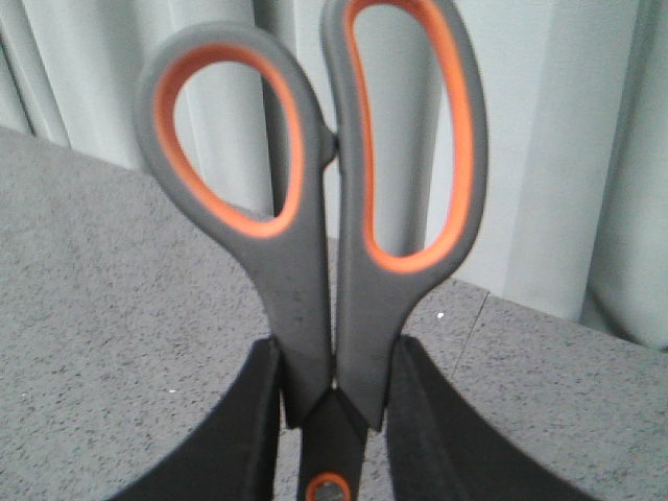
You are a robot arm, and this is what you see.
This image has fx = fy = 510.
what is distance of point (24, 50) to the camera
In centimeters, please.

It's 52.7 centimeters away.

Is the distance from the camera to point (311, 98) greater than the distance to point (592, 426)?

No

Compute the depth of point (31, 231) in camera coordinates. In centimeters, please.

Approximately 45.4 centimeters.

Can you tell how far point (306, 442) is from the camera (centimeters)?

I'd say 11.1 centimeters.

how much farther is point (598, 57) compared to point (190, 54)
In centimeters, please.

Roughly 18.0 centimeters farther from the camera.

